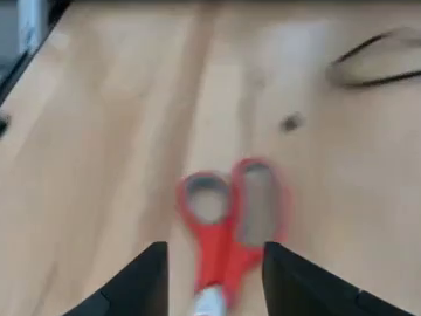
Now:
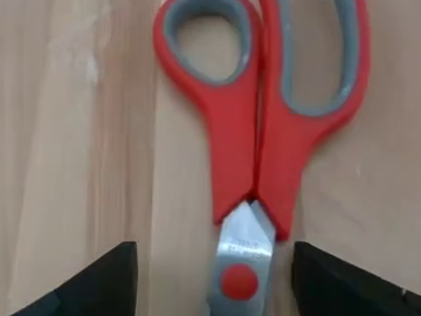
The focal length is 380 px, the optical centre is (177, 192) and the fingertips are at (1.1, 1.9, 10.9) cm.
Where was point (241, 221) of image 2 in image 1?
[207, 295]
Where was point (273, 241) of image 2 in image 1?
[225, 307]
